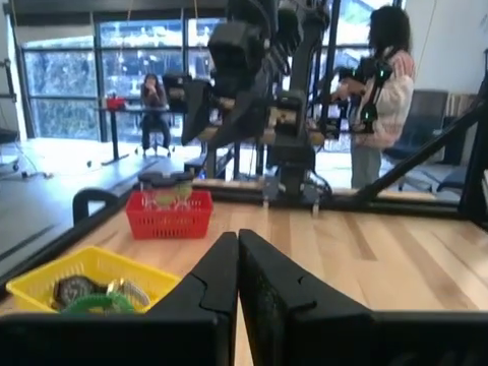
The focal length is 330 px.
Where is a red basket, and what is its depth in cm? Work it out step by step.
Pixel: (181, 223)
Opposite edges: (127, 215), (210, 214)
Size in pixels = √((210 - 127)² + (215 - 214)²) = 83 px
True size ≈ 14.0 cm
Distance from the camera = focal length × true size / size in pixels = 330 × 14.0 / 83 = 55.7 cm
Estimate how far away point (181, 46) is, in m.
4.453
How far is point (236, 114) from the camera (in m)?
0.366
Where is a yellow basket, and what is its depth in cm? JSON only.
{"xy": [96, 263], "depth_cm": 42.2}
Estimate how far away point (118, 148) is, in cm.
506.1
